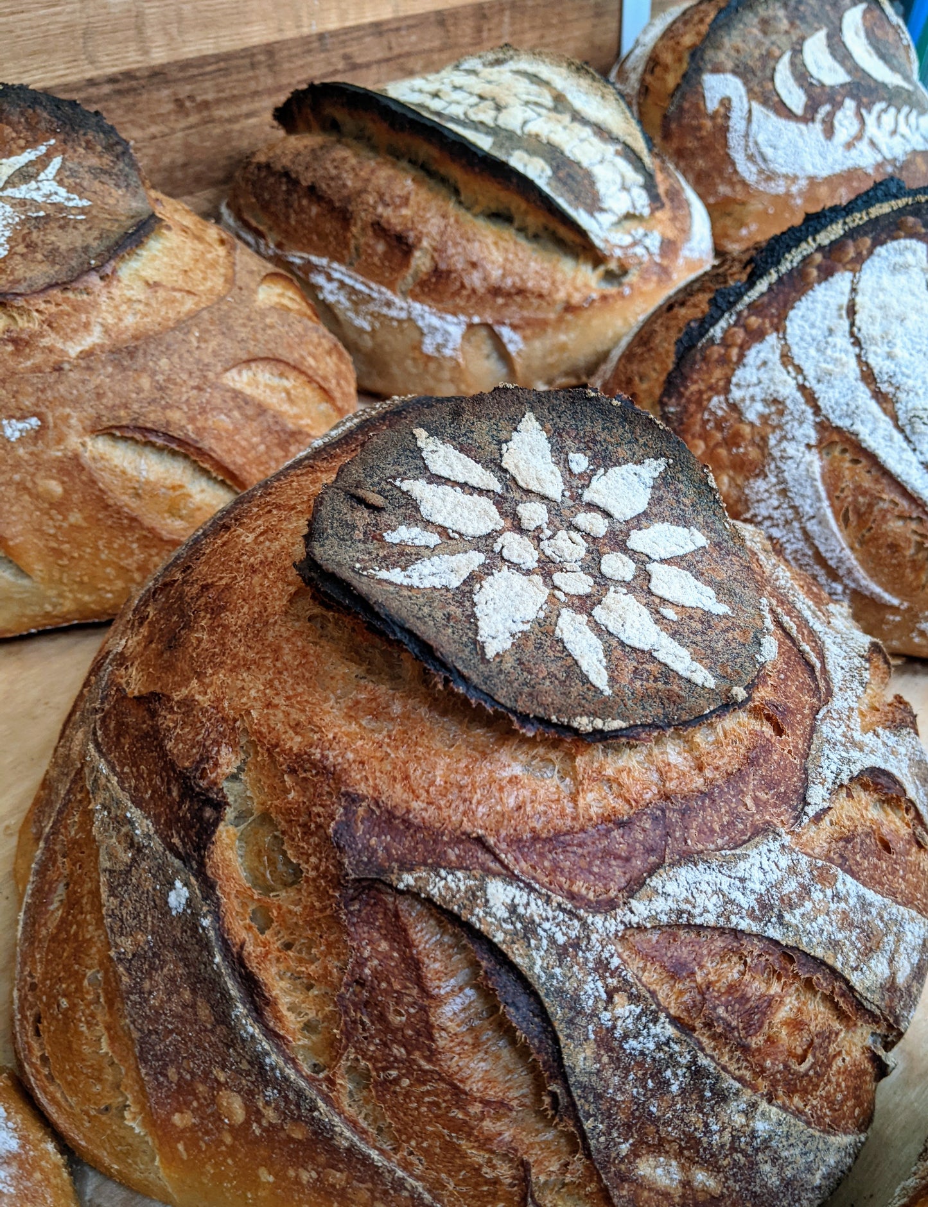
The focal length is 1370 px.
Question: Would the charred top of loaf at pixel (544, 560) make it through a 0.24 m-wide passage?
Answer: Yes

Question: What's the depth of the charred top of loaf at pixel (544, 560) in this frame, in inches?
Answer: 13.4

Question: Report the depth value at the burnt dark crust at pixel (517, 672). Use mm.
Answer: 310

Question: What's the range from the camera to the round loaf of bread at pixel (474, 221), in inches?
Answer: 23.2

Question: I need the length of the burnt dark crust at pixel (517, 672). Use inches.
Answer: 4.3

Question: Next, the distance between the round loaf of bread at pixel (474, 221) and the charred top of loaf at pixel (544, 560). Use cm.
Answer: 29.2

